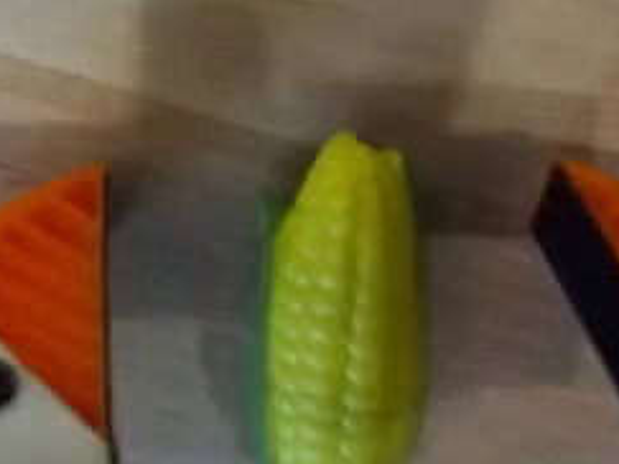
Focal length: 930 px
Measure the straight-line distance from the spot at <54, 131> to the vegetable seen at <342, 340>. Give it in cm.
7.2 centimetres
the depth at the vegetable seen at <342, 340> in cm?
19.2 centimetres
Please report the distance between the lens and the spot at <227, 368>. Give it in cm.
22.2 centimetres
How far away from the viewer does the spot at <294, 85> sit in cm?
19.5 centimetres
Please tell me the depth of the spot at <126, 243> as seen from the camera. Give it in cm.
20.1 centimetres
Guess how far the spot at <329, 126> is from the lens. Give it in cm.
20.2 centimetres
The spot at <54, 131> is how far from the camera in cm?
18.6 centimetres
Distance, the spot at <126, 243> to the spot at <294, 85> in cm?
5.0 centimetres
